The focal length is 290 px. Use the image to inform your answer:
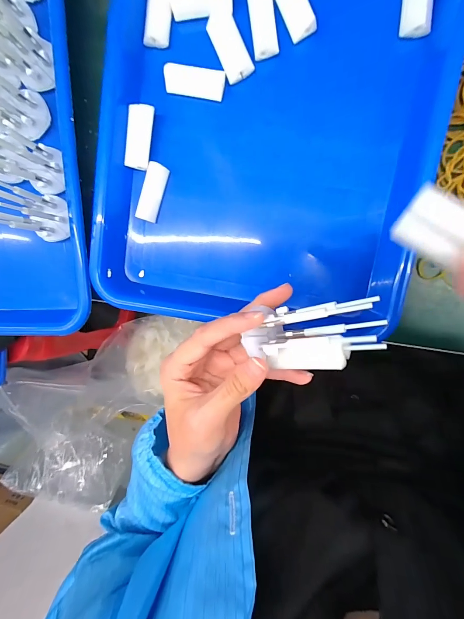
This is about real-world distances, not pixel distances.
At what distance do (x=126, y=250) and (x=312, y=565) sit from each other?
0.253 meters

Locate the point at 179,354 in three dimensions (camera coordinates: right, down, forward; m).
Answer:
(-0.034, 0.029, 0.192)

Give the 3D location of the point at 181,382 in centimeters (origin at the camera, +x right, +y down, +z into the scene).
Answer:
(-3.4, 4.9, 19.8)

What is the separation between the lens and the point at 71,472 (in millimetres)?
1024

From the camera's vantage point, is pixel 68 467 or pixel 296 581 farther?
pixel 68 467

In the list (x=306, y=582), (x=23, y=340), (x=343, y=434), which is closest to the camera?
(x=306, y=582)

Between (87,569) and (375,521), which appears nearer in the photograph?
(375,521)

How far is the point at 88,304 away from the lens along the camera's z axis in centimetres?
25.4

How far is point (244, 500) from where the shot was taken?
0.188 m

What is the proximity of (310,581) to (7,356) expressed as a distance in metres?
0.656

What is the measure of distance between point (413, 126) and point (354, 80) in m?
0.058

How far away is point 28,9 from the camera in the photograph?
0.241 metres

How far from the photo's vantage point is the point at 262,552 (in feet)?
0.536

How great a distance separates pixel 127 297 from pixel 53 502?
107.9cm

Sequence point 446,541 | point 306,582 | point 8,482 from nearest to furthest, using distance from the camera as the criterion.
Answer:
point 306,582
point 446,541
point 8,482

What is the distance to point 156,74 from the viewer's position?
232 millimetres

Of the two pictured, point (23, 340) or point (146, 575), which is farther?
point (23, 340)

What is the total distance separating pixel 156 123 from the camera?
0.239 m

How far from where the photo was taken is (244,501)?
0.614 ft

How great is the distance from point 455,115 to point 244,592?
0.344 meters

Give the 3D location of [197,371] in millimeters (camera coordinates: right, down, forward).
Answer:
(-24, 44, 207)

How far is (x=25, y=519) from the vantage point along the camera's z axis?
0.914 meters

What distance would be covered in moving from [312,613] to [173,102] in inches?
13.39
